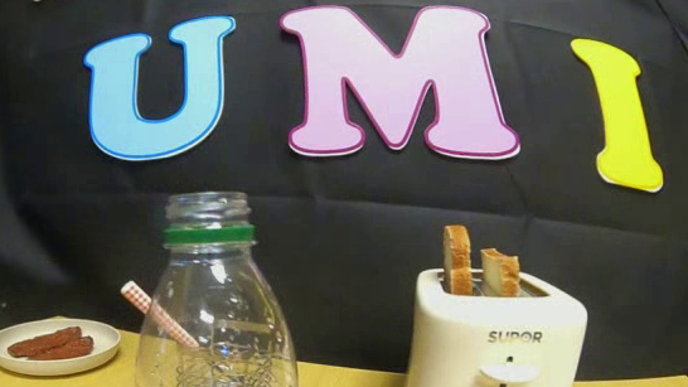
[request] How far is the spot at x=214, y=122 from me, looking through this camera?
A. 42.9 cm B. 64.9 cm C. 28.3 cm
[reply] B. 64.9 cm
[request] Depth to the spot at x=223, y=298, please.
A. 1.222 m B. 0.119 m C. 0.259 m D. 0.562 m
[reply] B. 0.119 m
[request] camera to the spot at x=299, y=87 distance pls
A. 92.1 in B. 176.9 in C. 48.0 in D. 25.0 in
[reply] D. 25.0 in
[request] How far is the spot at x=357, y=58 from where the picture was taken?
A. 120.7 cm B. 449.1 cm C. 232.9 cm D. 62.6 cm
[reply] D. 62.6 cm
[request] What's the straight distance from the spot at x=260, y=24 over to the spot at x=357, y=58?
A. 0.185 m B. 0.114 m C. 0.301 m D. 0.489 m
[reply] A. 0.185 m
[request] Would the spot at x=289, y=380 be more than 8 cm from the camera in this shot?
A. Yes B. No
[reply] A. Yes
